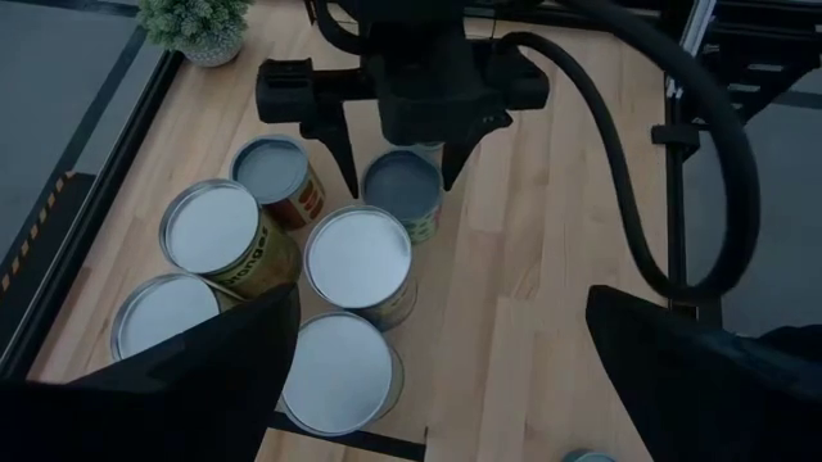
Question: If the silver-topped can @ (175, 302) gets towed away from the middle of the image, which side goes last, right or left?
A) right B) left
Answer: A

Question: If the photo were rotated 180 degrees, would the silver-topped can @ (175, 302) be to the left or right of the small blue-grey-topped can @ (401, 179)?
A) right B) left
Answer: A

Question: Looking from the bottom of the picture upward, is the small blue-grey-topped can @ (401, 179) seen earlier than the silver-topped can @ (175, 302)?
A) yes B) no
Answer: B

